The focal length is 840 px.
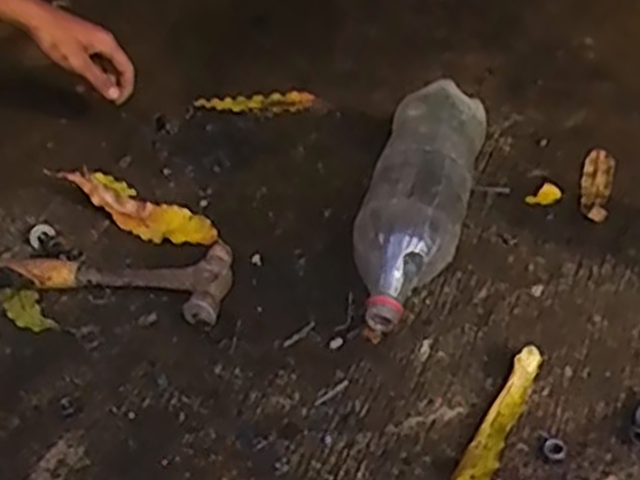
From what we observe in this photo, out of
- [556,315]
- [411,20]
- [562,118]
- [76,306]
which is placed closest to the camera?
[556,315]

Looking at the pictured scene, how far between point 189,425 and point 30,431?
140 millimetres

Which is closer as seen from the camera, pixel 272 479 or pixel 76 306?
pixel 272 479

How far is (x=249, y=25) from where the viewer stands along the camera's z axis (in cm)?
122.7

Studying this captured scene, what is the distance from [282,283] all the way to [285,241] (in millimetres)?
55

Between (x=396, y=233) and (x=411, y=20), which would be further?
(x=411, y=20)

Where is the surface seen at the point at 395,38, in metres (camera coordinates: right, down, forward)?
(0.091, -0.245, 1.031)

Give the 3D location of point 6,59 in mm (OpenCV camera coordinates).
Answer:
(-399, -230, 1056)

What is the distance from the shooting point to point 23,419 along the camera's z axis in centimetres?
72.6

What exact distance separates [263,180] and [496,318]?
11.75 inches

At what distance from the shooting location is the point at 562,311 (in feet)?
2.393

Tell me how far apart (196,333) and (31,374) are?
0.154m

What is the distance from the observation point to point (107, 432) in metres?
0.710

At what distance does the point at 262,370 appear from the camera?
73.3cm

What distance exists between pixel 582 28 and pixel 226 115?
438 millimetres

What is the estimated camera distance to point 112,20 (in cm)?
110.6

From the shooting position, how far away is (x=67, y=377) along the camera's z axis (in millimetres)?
746

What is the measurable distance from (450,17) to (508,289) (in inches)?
17.38

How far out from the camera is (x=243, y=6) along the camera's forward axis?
122.0cm

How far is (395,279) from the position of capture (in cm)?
71.1

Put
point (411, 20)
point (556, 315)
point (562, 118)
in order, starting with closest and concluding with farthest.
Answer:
point (556, 315)
point (562, 118)
point (411, 20)

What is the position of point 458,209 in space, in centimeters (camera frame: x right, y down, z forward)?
(12.2, -2.7, 75.2)

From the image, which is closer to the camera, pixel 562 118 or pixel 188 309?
pixel 188 309
